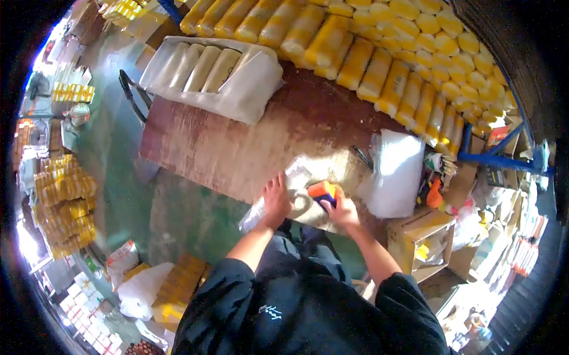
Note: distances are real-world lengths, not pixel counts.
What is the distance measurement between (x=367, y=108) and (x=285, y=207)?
51.9cm

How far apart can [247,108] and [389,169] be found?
1.834ft

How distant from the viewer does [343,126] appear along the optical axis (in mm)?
681

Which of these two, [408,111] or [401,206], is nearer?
[408,111]

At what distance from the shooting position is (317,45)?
48.0cm

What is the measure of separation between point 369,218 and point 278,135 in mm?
527

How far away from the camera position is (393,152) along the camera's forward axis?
63.3 cm

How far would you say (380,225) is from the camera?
29.66 inches

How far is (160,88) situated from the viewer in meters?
0.523

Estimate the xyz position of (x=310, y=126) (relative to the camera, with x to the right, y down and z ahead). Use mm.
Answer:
(79, -204, 669)

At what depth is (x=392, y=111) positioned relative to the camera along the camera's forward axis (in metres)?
0.612

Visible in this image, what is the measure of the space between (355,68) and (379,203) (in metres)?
0.545

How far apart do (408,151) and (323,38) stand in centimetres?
55.0

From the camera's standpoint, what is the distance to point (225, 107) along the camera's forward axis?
0.520 meters

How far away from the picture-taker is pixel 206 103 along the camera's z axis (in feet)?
1.701

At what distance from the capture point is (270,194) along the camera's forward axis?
1.946 ft

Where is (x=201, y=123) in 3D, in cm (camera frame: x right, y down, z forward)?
(-36.1, -22.9, 65.8)

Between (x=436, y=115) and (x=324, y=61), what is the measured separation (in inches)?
21.94

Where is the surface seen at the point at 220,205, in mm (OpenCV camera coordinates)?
(-622, 232, 1545)
